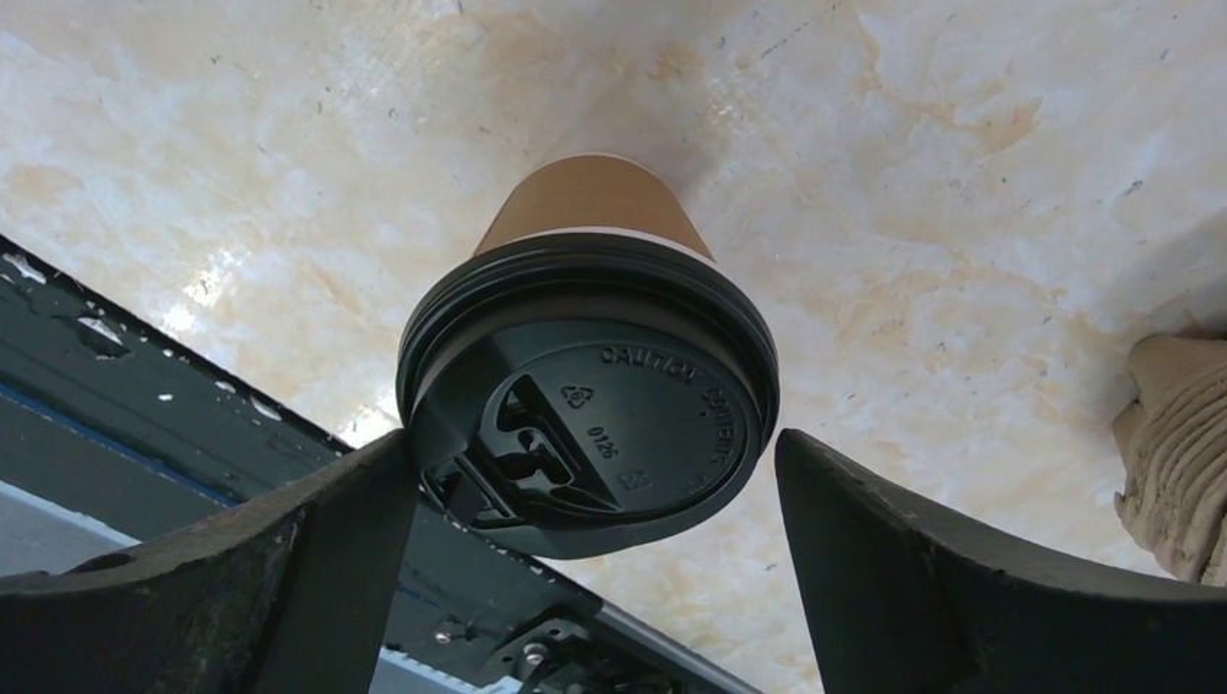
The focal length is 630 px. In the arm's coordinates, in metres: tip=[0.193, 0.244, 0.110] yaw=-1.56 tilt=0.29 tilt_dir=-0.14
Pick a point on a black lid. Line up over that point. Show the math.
Black lid: pixel (589, 372)
Where the gripper would land: (597, 437)
Gap right in the picture ≈ -0.002 m
Gap up in the picture ≈ 0.028 m
Picture right, in the arm's axes = (cos(yaw), sin(yaw)) = (cos(-1.56), sin(-1.56)) = (0.011, -1.000)
Picture up, in the arm's axes = (-sin(yaw), cos(yaw)) = (1.000, 0.011)
Move = gap right * picture right + gap up * picture up = -0.002 * (0.011, -1.000) + 0.028 * (1.000, 0.011) = (0.028, 0.002) m
Target = tip + move = (0.193, 0.244) + (0.028, 0.002) = (0.221, 0.246) m
Length of the move = sqrt(0.028^2 + 0.002^2) = 0.028 m
Lined up to begin with (within 0.02 m)? 0.028 >= 0.02, so no
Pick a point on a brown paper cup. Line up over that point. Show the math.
Brown paper cup: pixel (589, 194)
Where the gripper would land: (597, 437)
Gap right in the picture ≈ -0.001 m
Gap up in the picture ≈ 0.043 m
Picture right, in the arm's axes = (cos(yaw), sin(yaw)) = (cos(-1.56), sin(-1.56)) = (0.011, -1.000)
Picture up, in the arm's axes = (-sin(yaw), cos(yaw)) = (1.000, 0.011)
Move = gap right * picture right + gap up * picture up = -0.001 * (0.011, -1.000) + 0.043 * (1.000, 0.011) = (0.043, 0.001) m
Target = tip + move = (0.193, 0.244) + (0.043, 0.001) = (0.236, 0.245) m
Length of the move = sqrt(0.043^2 + 0.001^2) = 0.043 m
Lined up to begin with (within 0.02 m)? 0.043 >= 0.02, so no
